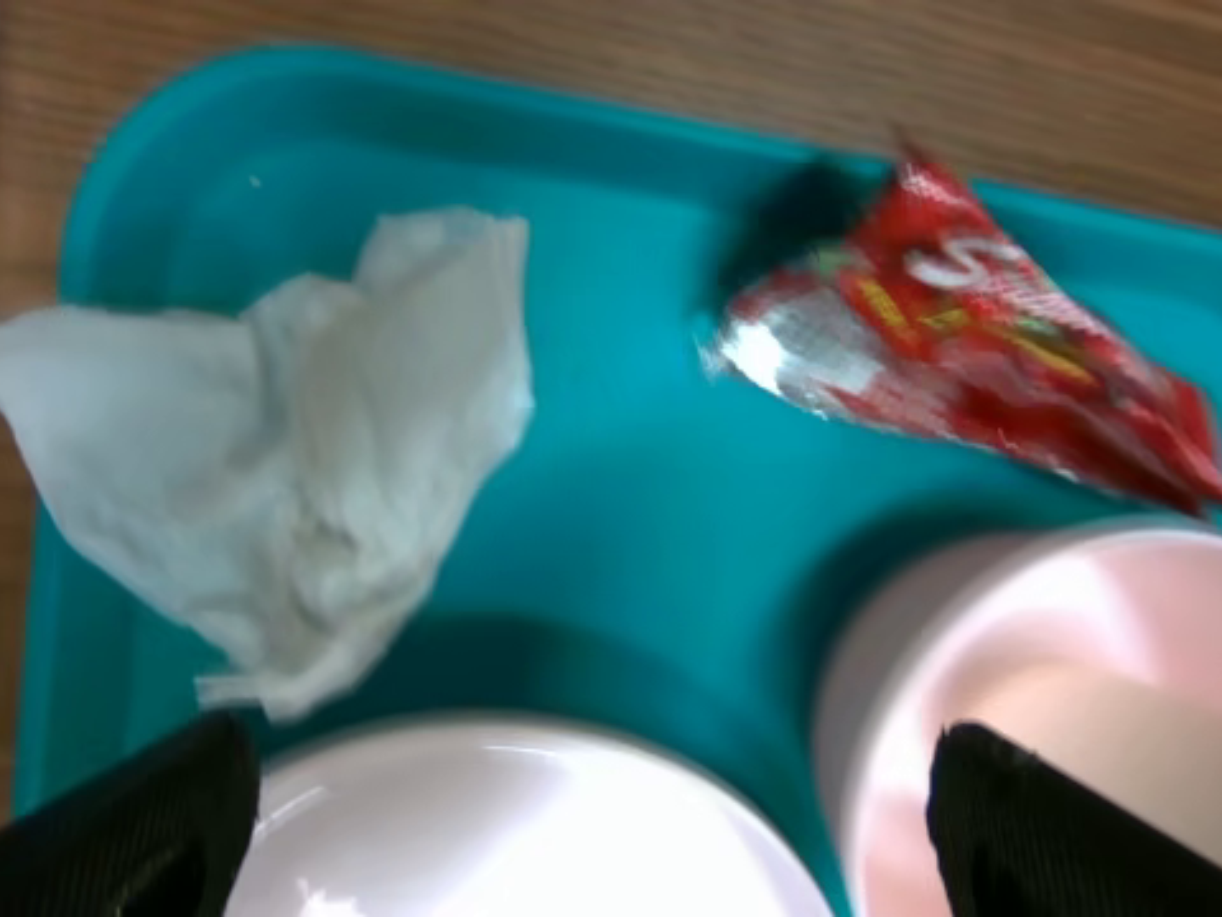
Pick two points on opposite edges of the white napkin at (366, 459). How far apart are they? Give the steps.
True span ≈ 9.0 cm
Edge pixels: (69, 539), (529, 416)
Span in the image = √((529 - 69)² + (539 - 416)²) = 476 px
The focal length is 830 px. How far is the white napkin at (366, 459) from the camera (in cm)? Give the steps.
Distance from the camera = focal length · true span / span in the image = 830 · 9.0 / 476 = 15.7 cm
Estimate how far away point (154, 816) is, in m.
0.073
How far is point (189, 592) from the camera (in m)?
0.158
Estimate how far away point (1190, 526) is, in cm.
17.4
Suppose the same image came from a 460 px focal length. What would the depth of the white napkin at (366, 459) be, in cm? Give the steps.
Distance from the camera = focal length · true span / span in the image = 460 · 9.0 / 476 = 8.7 cm
